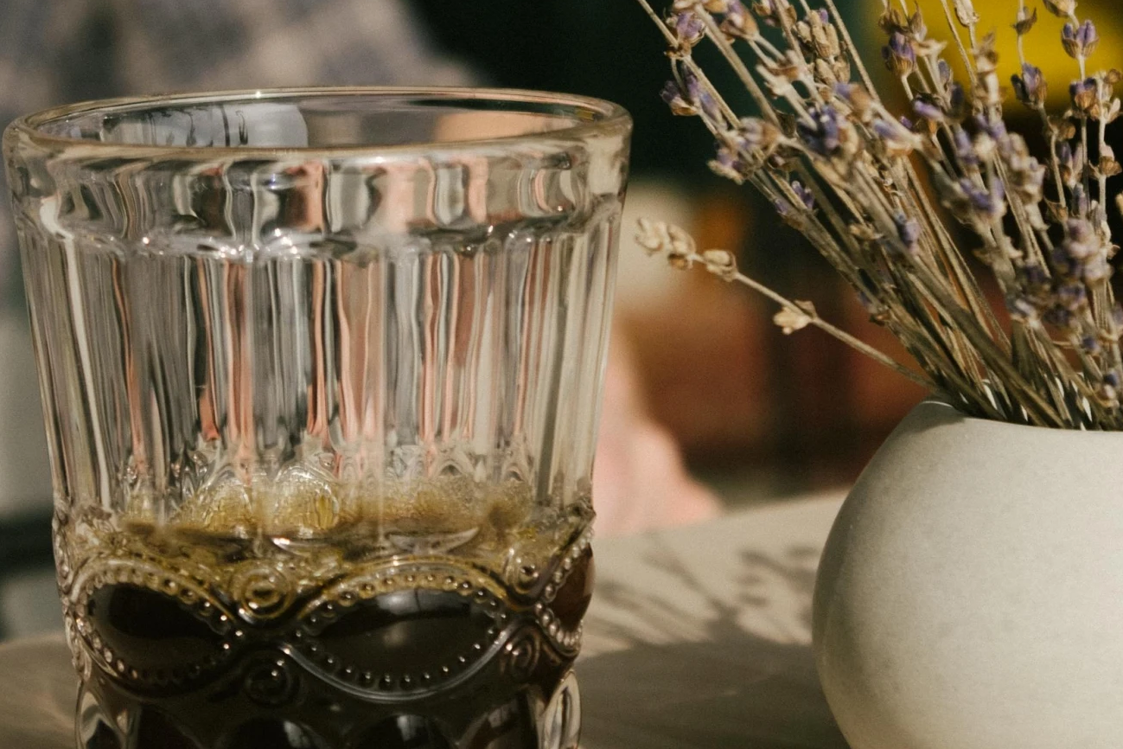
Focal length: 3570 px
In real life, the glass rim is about eight centimetres long.
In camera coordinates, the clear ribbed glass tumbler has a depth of forty-six centimetres.
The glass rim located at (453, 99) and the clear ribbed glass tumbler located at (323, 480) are seven centimetres apart.
